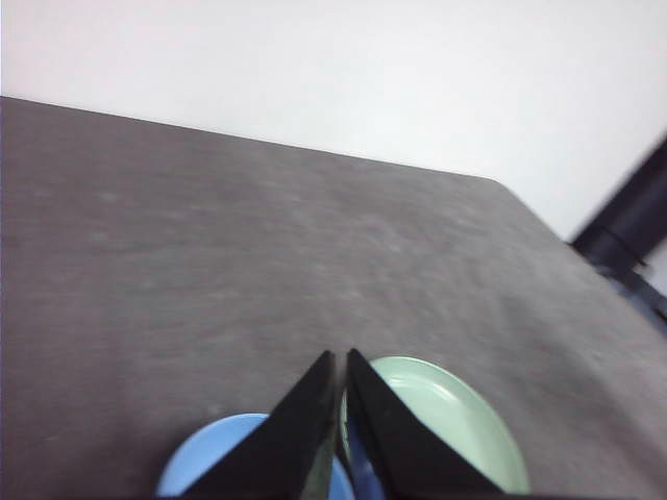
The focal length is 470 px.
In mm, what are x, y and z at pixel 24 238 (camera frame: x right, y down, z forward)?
(-307, -12, 461)

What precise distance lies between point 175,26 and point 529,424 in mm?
688

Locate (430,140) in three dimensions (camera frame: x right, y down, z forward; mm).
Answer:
(191, -236, 1010)

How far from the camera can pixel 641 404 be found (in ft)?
2.35

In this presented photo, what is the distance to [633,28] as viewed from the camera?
39.71 inches

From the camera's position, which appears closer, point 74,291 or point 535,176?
point 74,291

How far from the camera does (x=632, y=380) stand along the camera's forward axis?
0.76 m

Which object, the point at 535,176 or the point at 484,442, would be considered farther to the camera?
the point at 535,176

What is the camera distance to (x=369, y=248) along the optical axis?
71.9 centimetres

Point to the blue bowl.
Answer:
(197, 465)

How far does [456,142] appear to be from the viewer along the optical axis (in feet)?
3.45

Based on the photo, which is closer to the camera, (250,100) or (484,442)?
(484,442)

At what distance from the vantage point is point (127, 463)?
0.35 meters

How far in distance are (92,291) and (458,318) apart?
0.47 meters

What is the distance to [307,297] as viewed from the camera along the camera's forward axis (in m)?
0.57

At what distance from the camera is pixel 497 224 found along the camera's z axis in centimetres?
101.1

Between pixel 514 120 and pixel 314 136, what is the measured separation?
490mm

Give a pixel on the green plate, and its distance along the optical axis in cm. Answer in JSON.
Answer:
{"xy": [447, 416], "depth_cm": 51.6}

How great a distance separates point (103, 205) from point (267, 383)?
28.2 centimetres
